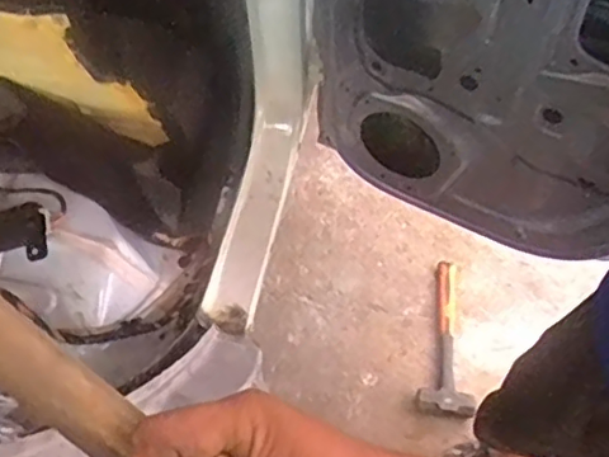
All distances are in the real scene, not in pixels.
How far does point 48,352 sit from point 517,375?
87.6 centimetres

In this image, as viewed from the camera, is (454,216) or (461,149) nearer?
(461,149)

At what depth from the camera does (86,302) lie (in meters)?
1.115

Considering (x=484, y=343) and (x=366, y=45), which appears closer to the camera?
(x=366, y=45)

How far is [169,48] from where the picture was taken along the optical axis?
45.63 inches

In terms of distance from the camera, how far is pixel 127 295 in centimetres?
117.0

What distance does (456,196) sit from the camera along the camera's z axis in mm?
1238

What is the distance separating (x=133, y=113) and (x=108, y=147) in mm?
80

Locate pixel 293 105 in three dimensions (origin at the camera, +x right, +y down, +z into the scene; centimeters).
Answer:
(-2.1, -23.4, 138.1)

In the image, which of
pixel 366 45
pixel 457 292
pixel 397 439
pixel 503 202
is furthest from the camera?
pixel 457 292

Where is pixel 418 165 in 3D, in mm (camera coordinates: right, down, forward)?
(193, -107, 1229)

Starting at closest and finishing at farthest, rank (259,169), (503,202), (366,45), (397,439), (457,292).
(366,45), (503,202), (259,169), (397,439), (457,292)

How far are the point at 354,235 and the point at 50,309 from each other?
2.756 ft

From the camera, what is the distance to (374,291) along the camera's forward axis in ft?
5.571

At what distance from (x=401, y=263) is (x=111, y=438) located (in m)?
1.450

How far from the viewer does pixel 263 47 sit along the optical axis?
1.254m

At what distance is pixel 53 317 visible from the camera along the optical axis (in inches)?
43.42

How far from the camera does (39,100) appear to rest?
1.148 meters

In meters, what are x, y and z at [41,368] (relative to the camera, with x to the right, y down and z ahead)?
(-0.112, 0.060, 0.307)

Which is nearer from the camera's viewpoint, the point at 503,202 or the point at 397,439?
the point at 503,202

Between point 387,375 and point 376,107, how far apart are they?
66.4 cm

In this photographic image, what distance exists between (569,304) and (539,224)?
57.9 cm

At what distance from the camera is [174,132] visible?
1.259 m
